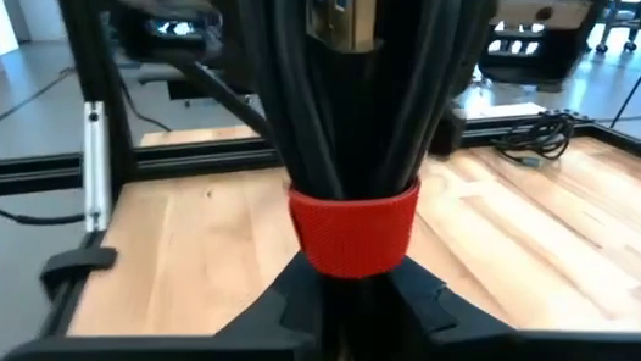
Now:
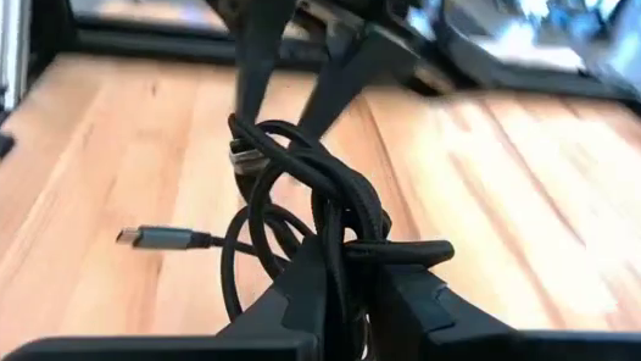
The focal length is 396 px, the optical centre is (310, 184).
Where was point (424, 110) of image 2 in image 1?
[430, 172]
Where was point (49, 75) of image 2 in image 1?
[123, 200]
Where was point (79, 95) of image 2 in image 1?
[153, 210]
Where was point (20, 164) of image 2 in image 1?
[128, 267]
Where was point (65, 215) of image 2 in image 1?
[177, 298]
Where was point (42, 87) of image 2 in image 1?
[121, 209]
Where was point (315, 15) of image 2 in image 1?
moved
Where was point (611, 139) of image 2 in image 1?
[586, 162]
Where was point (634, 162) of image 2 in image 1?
[611, 176]
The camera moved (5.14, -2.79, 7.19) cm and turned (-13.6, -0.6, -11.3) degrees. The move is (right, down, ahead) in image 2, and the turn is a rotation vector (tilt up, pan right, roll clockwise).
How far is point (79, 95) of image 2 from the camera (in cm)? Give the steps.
Match in image 1: (153, 210)
Lens distortion: small
Corrected for the turn = (153, 210) rotated by (13.6, 0.6, 11.3) degrees = (162, 84)
Disparity in x = 162 - 79 = 83 px
Pixels from centre = 162 - 310 = -148 px
Depth = (focal length * move right - pixels from centre * move ahead) / disparity = (396 * 5.14 - (-148) * 7.19) / 83 = (2035.44 - (-1064.12)) / 83 = 3099.56 / 83 = 37.3 cm
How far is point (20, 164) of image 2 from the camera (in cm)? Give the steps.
Match in image 1: (128, 267)
Lens distortion: small
Corrected for the turn = (128, 267) rotated by (13.6, 0.6, 11.3) degrees = (132, 136)
Disparity in x = 132 - 20 = 112 px
Pixels from centre = 132 - 310 = -178 px
Depth = (focal length * move right - pixels from centre * move ahead) / disparity = (396 * 5.14 - (-178) * 7.19) / 112 = (2035.44 - (-1279.82)) / 112 = 3315.26 / 112 = 29.6 cm
